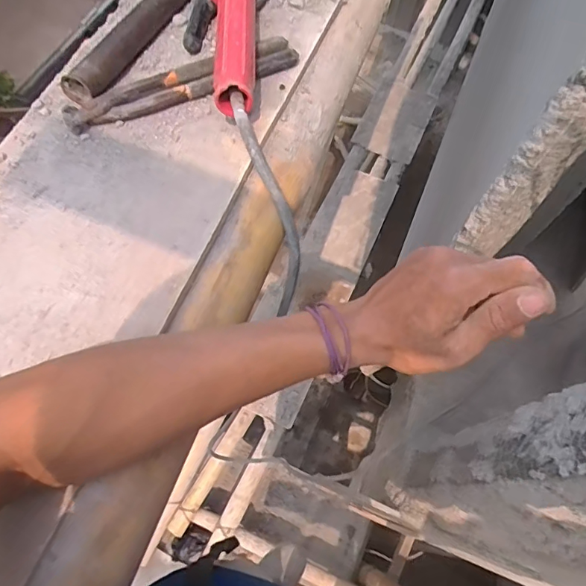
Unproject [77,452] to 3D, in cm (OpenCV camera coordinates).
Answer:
(-12.0, 8.9, 26.9)

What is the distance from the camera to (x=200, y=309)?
1.242 ft

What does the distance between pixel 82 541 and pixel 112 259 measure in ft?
0.648

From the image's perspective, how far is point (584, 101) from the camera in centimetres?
49.1

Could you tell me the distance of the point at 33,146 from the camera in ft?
1.458

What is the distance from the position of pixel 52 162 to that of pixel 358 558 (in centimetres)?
252.9

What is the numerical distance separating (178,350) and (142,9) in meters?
0.374

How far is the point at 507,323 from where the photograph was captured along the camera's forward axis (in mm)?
288

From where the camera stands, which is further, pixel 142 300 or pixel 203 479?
pixel 203 479

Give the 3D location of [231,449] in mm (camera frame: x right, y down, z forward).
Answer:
(-300, 765, 2359)

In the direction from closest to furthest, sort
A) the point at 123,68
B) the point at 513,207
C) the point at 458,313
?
the point at 458,313 < the point at 123,68 < the point at 513,207

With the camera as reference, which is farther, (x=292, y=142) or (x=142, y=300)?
(x=292, y=142)

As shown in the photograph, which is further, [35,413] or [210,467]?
[210,467]

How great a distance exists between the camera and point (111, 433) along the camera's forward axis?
27.7 cm

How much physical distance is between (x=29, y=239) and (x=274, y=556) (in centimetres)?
116.1

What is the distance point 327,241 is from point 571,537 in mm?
2265

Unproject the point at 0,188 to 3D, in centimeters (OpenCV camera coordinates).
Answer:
(-25.3, -9.1, 41.8)

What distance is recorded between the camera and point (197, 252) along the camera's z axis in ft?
1.252

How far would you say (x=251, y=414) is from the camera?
2.357m

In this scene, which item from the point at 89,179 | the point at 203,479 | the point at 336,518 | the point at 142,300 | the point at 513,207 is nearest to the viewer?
the point at 142,300

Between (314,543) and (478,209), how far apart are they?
2233mm

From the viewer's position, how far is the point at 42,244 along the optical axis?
1.276 feet

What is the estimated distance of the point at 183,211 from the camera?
0.398 m
